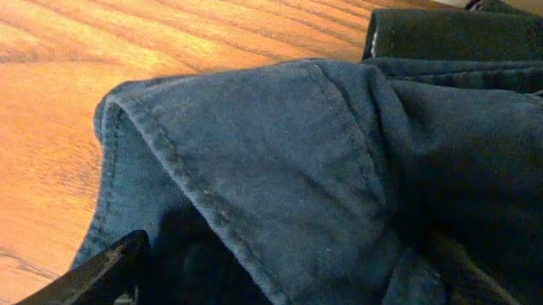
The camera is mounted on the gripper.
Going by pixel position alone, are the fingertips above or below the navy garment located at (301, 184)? below
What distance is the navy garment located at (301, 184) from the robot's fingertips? 0.026 m
